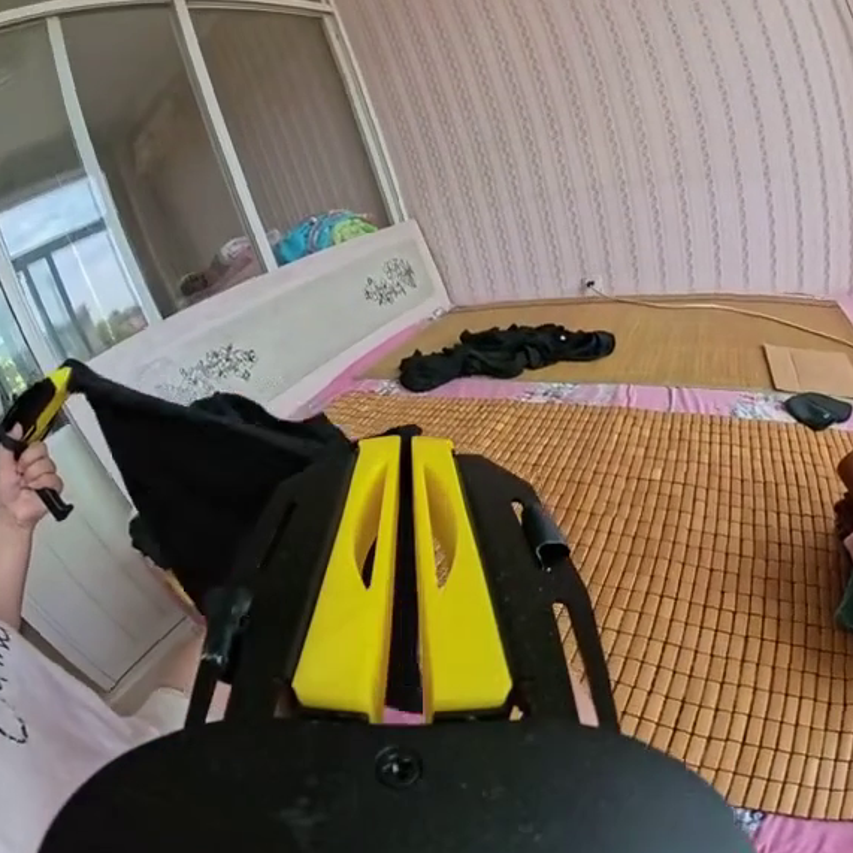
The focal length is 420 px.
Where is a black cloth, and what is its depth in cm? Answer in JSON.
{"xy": [511, 351], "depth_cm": 157.9}
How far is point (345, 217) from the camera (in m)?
2.200
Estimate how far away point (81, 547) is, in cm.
128.8
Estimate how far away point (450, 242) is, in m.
2.359
